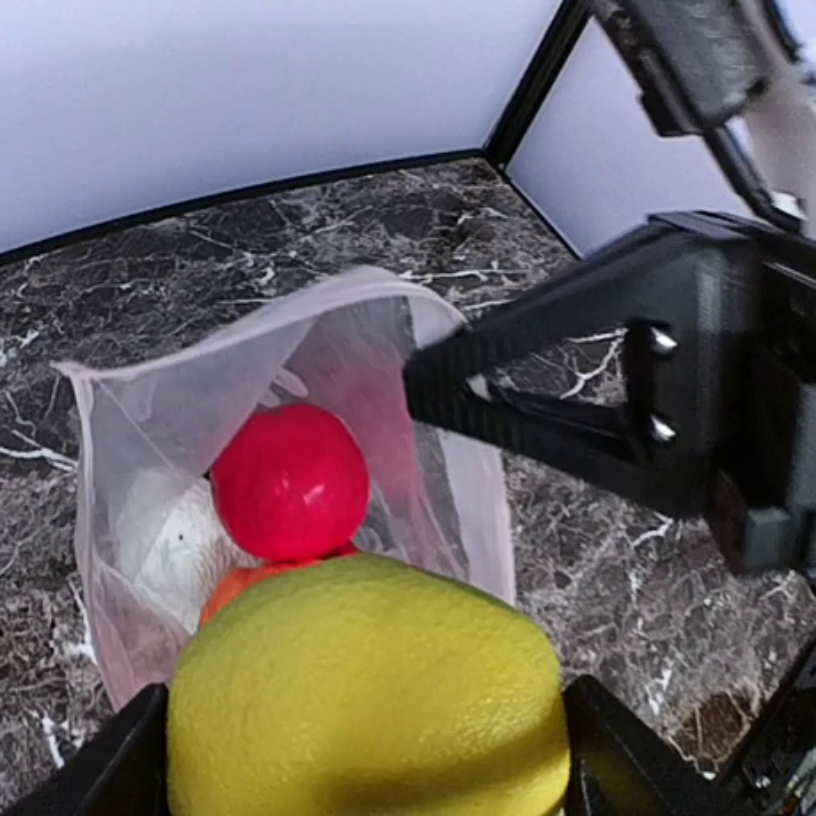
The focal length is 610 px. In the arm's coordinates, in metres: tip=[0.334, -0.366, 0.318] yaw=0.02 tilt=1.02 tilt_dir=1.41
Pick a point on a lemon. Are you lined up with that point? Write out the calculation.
Lemon: at (359, 683)
Spot straight below the gripper: (371, 715)
Gap right in the picture ≈ -0.008 m
Gap up in the picture ≈ 0.003 m
Picture right, in the arm's axes = (cos(yaw), sin(yaw)) = (cos(0.02), sin(0.02)) = (1.000, 0.020)
Picture up, in the arm's axes = (-sin(yaw), cos(yaw)) = (-0.020, 1.000)
Move = gap right × picture right + gap up × picture up = -0.008 × (1.000, 0.020) + 0.003 × (-0.020, 1.000) = (-0.008, 0.003) m
Target = tip + move = (0.334, -0.366) + (-0.008, 0.003) = (0.326, -0.363) m
Length of the move = √((-0.008)² + 0.003²) = 0.009 m
Lined up (within 0.02 m)? 0.009 < 0.02, so yes
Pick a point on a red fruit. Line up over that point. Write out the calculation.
Red fruit: at (291, 474)
Spot straight below the gripper: (371, 715)
Gap right in the picture ≈ 0.005 m (measured parallel to the ground, though from here the point appears left of the landing spot)
Gap up in the picture ≈ 0.109 m
Picture right, in the arm's axes = (cos(yaw), sin(yaw)) = (cos(0.02), sin(0.02)) = (1.000, 0.020)
Picture up, in the arm's axes = (-sin(yaw), cos(yaw)) = (-0.020, 1.000)
Move = gap right × picture right + gap up × picture up = 0.005 × (1.000, 0.020) + 0.109 × (-0.020, 1.000) = (0.003, 0.109) m
Target = tip + move = (0.334, -0.366) + (0.003, 0.109) = (0.337, -0.257) m
Length of the move = √(0.003² + 0.109²) = 0.109 m
Lined up to begin with (within 0.02 m)? 0.109 ≥ 0.02, so no
